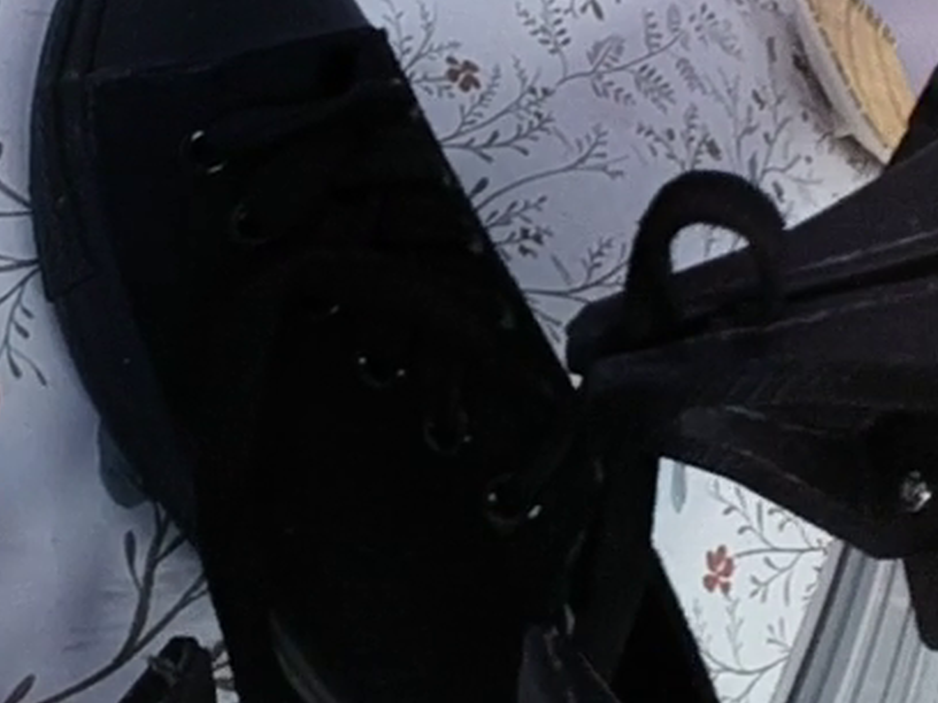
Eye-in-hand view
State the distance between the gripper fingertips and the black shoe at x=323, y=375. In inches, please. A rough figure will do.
about 2 inches

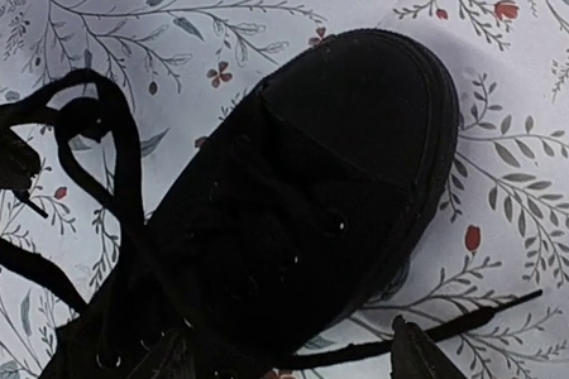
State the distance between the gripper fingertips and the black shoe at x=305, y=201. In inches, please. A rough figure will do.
about 2 inches

